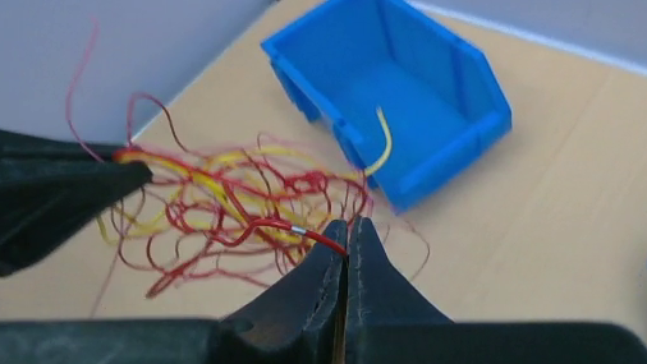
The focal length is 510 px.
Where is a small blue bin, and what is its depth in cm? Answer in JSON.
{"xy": [365, 53], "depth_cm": 63.6}
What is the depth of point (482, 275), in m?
0.46
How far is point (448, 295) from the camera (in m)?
0.46
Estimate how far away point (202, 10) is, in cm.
76.2
